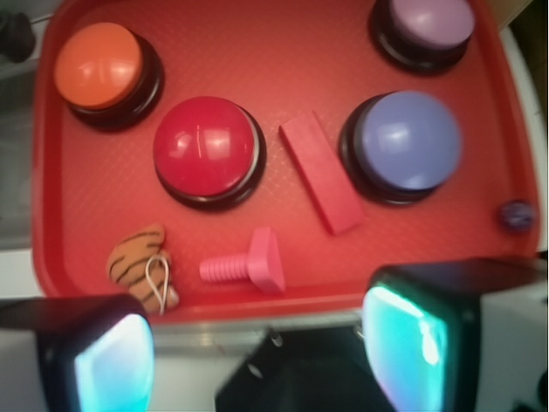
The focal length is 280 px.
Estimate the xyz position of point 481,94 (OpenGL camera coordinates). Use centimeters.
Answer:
(19.2, 10.0, -22.9)

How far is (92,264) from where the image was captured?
0.723ft

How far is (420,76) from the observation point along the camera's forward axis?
0.230 metres

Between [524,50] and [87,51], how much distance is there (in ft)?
1.282

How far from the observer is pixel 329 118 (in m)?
0.228

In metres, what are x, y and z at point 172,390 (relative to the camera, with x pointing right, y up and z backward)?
(-0.069, -0.142, -0.215)

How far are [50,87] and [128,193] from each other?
11.5 cm

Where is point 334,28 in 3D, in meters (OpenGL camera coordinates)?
(0.063, 0.157, -0.236)

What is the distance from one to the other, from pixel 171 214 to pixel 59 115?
0.433ft

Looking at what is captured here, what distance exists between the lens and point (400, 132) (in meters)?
0.191

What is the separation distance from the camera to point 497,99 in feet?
0.743

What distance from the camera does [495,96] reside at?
0.227 meters

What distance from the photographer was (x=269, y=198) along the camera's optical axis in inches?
8.79

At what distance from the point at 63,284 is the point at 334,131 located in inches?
9.65

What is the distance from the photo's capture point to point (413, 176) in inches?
7.52

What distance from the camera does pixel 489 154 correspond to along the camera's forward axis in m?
0.223

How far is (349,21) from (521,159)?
7.33 inches

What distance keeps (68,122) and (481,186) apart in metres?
0.352
